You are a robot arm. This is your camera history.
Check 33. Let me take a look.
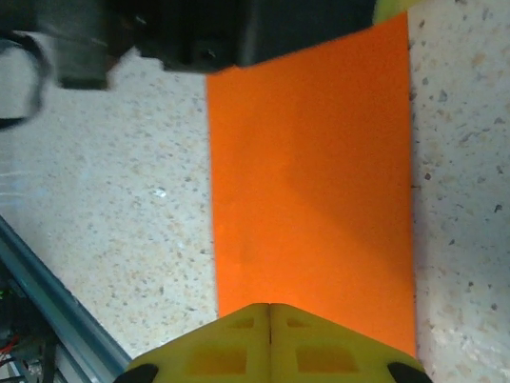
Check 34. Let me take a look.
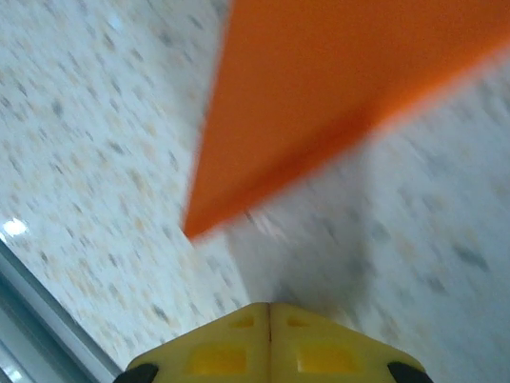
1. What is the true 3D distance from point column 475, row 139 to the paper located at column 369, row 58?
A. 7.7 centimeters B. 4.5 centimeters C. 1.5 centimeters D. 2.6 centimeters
D
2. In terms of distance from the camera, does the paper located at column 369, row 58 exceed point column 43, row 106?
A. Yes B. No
B
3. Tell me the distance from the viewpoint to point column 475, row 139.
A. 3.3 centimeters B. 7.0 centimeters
B
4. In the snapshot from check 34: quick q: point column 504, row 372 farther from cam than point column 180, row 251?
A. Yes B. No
B
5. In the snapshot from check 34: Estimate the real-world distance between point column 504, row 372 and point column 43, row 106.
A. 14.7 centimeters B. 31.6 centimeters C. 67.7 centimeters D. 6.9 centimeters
A
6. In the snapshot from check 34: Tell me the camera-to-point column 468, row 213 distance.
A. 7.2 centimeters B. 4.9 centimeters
A
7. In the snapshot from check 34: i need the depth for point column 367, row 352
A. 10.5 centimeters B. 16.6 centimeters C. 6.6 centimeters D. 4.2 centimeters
C
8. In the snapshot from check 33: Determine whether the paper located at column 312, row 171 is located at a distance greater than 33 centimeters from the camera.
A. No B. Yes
A
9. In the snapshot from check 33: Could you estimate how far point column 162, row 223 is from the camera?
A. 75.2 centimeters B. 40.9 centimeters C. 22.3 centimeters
C
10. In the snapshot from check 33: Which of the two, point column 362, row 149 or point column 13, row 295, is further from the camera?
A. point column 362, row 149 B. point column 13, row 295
B
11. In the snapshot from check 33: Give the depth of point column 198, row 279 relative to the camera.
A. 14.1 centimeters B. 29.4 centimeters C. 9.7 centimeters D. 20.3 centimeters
D
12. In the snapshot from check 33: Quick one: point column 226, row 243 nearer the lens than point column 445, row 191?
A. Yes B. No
B
